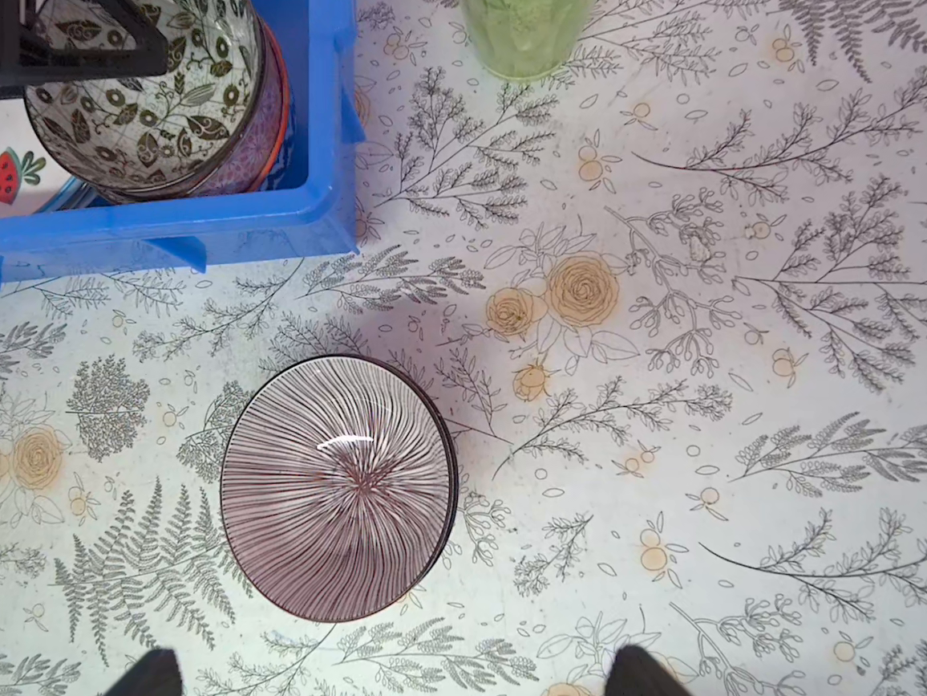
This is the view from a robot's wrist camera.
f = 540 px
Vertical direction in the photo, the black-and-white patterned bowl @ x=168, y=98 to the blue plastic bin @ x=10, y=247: down.
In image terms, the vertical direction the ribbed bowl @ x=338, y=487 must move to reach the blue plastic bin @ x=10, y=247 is up.
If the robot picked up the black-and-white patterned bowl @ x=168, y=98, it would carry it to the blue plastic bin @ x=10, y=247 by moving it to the left in the frame.
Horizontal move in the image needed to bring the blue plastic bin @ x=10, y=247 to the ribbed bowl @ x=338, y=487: right.
